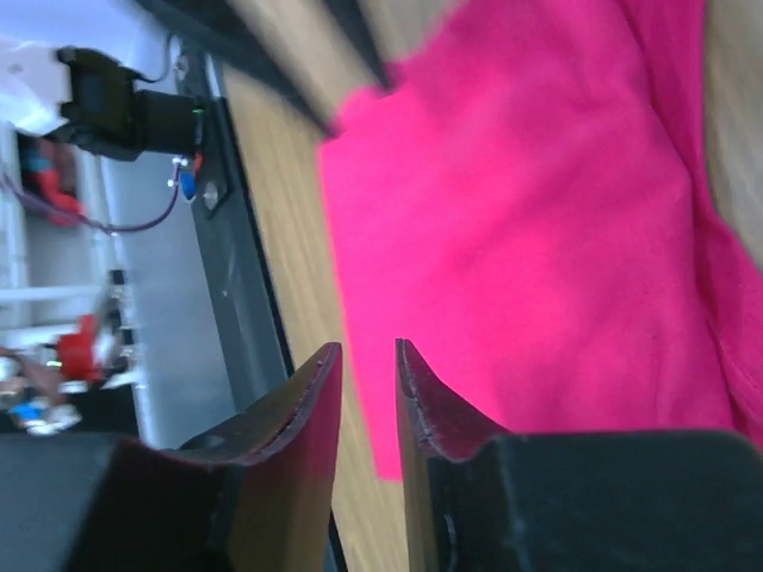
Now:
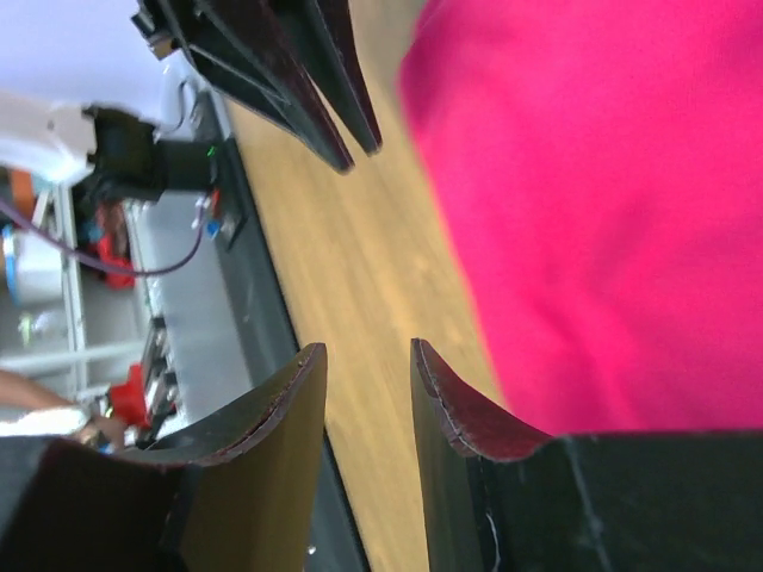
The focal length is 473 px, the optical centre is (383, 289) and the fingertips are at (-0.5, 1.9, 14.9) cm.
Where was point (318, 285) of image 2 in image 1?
[310, 275]
